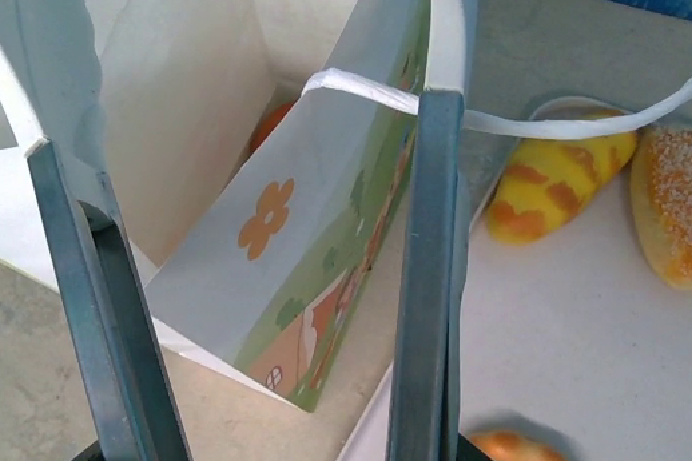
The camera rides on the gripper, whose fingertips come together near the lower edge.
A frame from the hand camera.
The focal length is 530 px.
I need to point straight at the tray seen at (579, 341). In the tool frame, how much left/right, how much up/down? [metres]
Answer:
Go 0.198 metres right and 0.123 metres down.
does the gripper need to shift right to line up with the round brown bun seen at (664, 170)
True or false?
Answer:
True
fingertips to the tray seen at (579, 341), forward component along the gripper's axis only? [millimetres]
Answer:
216 millimetres.
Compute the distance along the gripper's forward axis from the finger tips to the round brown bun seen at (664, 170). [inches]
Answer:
9.9 inches forward.
